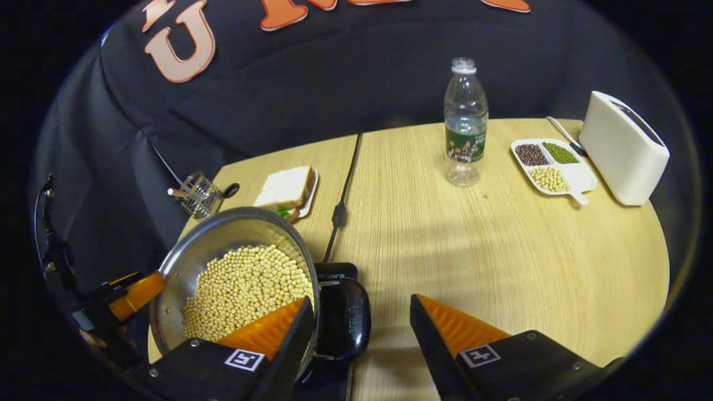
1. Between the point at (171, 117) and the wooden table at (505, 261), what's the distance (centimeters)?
97.7 cm.
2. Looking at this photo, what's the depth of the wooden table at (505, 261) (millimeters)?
241 mm.
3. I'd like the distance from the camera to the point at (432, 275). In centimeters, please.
26.2 cm.
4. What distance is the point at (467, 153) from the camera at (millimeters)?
299 mm.
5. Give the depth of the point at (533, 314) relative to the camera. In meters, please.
0.176 m.
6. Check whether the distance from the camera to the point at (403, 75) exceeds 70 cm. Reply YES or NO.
NO.
